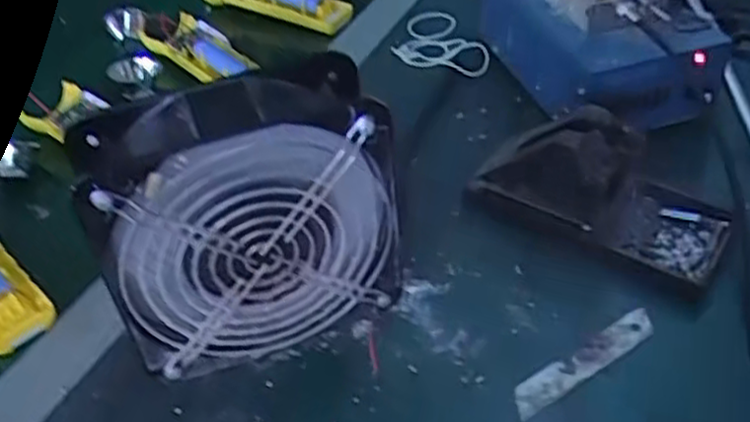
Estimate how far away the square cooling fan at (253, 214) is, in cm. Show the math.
Edge pixels: (74, 210), (399, 212)
Real size ≈ 17.1 cm
Size in pixels = √((399 - 74)² + (212 - 210)²) = 325 px
Focal length ≈ 760 px
Depth = focal length × real size / size in pixels = 760 × 17.1 / 325 = 40.0 cm
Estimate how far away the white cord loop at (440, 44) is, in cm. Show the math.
Edge pixels: (390, 47), (489, 65)
Real size ≈ 8.7 cm
Size in pixels = √((489 - 390)² + (65 - 47)²) = 101 px
Depth = focal length × real size / size in pixels = 760 × 8.7 / 101 = 65.5 cm
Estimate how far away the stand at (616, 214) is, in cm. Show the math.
Edge pixels: (504, 142), (727, 241)
Real size ≈ 15.1 cm
Size in pixels = √((727 - 504)² + (241 - 142)²) = 244 px
Depth = focal length × real size / size in pixels = 760 × 15.1 / 244 = 47.0 cm
